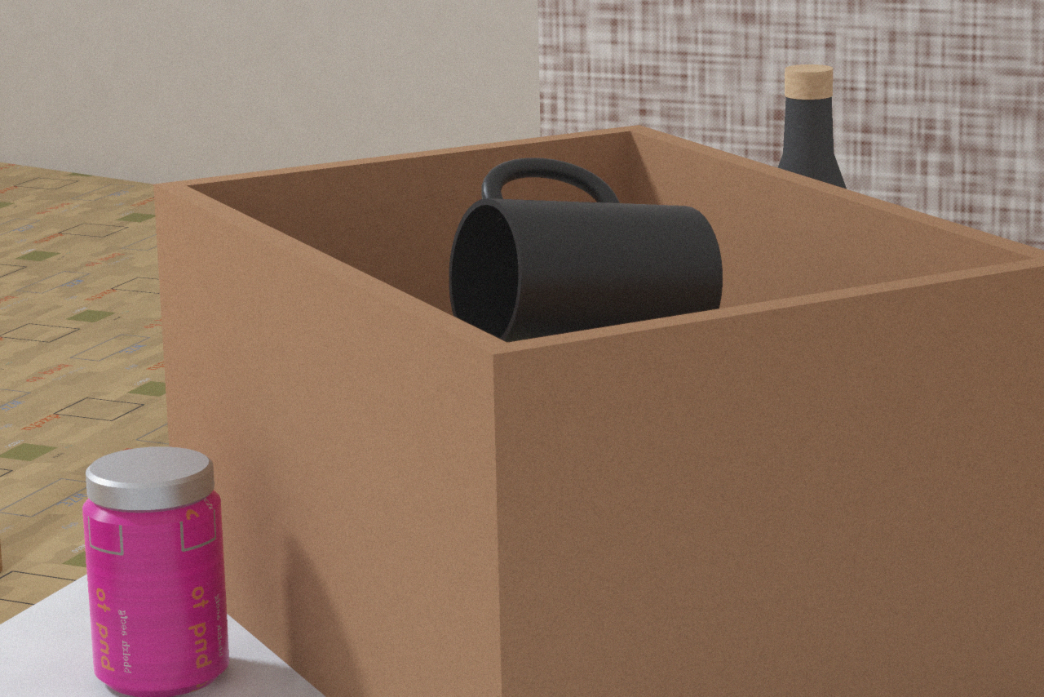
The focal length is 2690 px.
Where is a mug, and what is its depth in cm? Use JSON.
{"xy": [577, 258], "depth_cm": 126.8}
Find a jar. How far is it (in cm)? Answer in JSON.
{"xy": [155, 571], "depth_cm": 130.4}
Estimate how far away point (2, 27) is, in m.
6.21
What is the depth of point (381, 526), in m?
1.23
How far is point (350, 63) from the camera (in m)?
5.62
